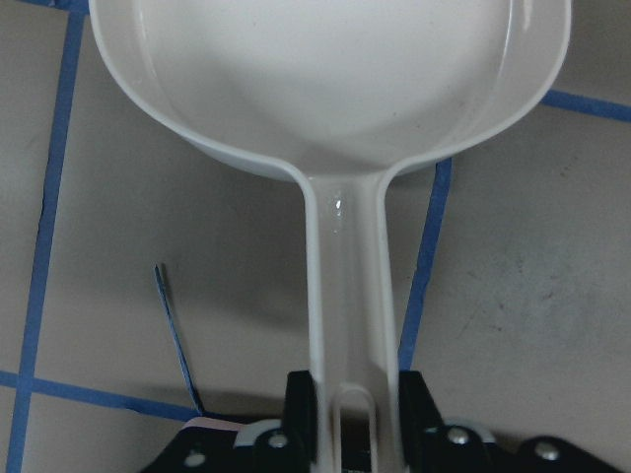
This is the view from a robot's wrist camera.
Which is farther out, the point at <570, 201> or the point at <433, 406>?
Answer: point at <570, 201>
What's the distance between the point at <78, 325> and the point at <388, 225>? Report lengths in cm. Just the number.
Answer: 20.8
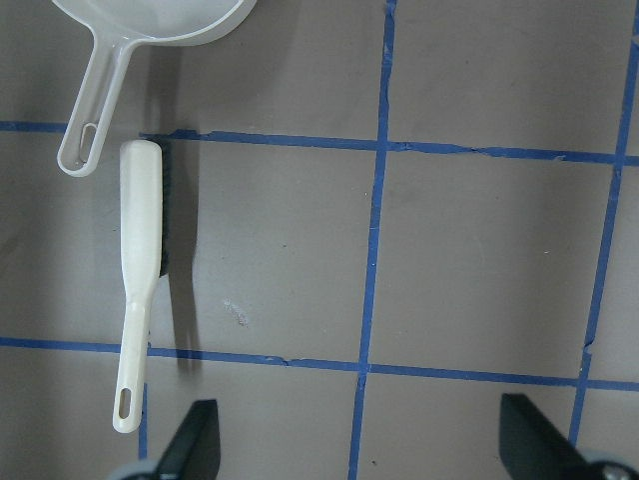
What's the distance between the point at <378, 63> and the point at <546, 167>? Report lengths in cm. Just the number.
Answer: 19.8
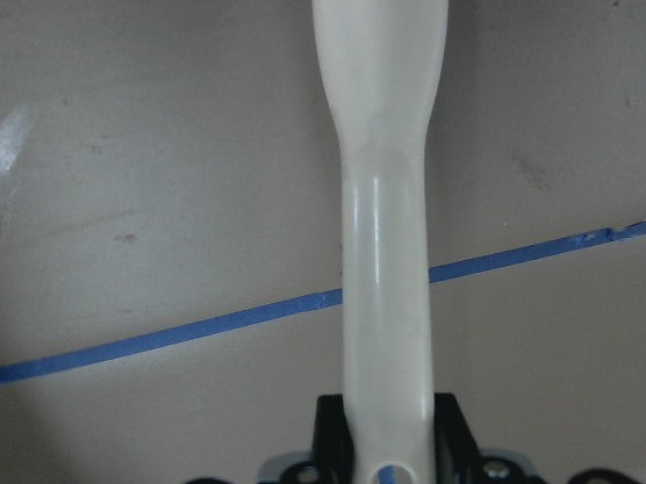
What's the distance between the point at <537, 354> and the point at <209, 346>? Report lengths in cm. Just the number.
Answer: 19.3
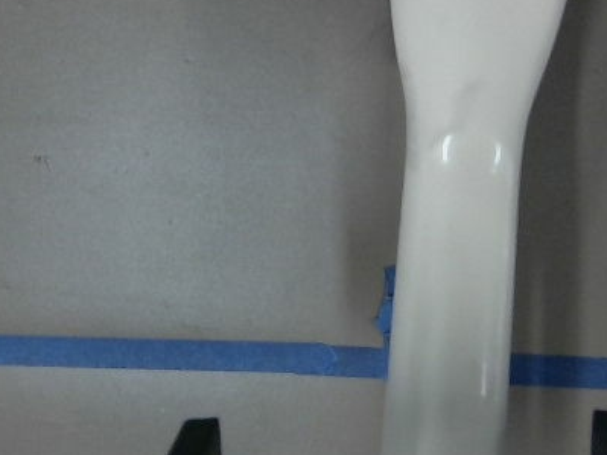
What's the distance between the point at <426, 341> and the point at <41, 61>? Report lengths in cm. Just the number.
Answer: 14.7
